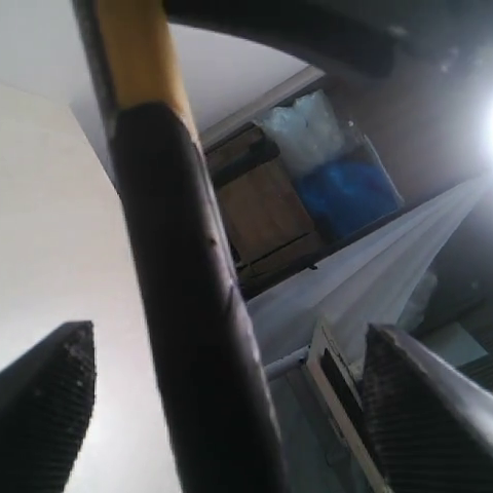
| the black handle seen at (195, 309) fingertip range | 3.6cm |
